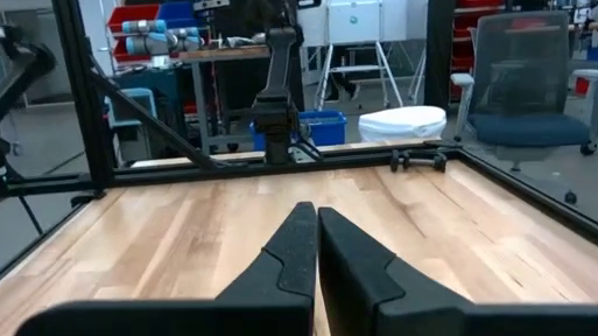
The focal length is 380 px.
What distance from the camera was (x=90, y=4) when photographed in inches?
171.76

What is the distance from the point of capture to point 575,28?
2.83 metres

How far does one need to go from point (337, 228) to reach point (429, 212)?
0.51 metres

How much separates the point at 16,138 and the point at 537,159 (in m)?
5.08

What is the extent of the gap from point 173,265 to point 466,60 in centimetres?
453.9

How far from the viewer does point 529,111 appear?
7.171ft

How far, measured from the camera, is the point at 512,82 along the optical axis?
2211mm

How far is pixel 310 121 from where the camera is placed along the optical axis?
88.10 inches

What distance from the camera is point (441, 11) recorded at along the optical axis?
408.5 centimetres

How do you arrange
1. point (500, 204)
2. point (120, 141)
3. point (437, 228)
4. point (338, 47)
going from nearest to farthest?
point (437, 228) → point (500, 204) → point (120, 141) → point (338, 47)

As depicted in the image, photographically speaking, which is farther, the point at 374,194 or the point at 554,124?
the point at 554,124

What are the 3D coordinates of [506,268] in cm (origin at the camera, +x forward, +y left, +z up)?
(42.3, -22.5, -10.9)

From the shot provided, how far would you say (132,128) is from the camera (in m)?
2.53

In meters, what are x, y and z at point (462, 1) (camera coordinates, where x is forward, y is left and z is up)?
(4.168, -1.793, 1.833)

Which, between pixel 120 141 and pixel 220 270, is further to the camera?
pixel 120 141

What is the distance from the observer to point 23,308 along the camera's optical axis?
1.310 ft

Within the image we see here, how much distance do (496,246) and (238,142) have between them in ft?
7.93

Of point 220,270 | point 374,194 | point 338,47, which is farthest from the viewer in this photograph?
point 338,47

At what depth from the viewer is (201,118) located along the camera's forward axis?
2548 millimetres

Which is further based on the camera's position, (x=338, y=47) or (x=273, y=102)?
(x=338, y=47)

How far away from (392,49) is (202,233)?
5163mm

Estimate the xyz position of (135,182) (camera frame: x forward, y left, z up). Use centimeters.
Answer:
(75.1, 33.2, -2.9)

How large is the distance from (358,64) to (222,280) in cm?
522.6
